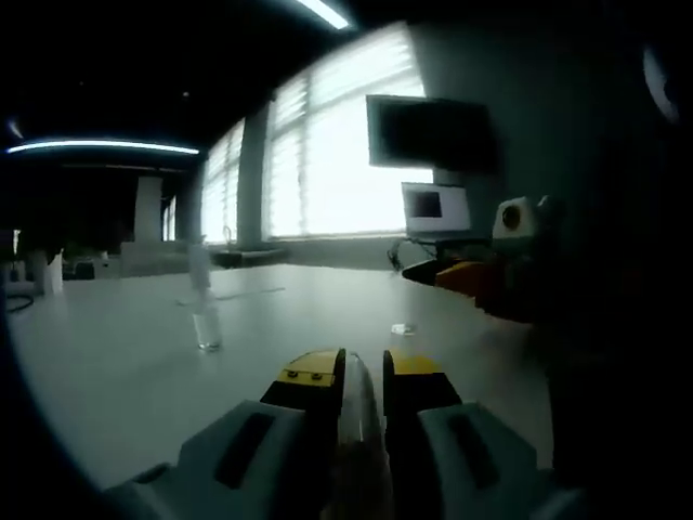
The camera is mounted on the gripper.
Taking depth into account, what's the distance between the point at (191, 206) and the small cover at (403, 328)?
Answer: about 196.6 inches
What depth would a depth sensor at the camera report for the point at (395, 176)?
Answer: about 54.4 inches
how far away is the point at (443, 230) from the point at (482, 87)
Answer: about 35.7 inches
How far is the small cover at (403, 328) from where the picture was taken?
Answer: about 11.8 inches
The point at (191, 206) vs the point at (482, 87): how much deeper into the scene is the first?
Answer: about 114.6 inches
distance from camera to the point at (443, 230)?
Answer: about 37.5 inches
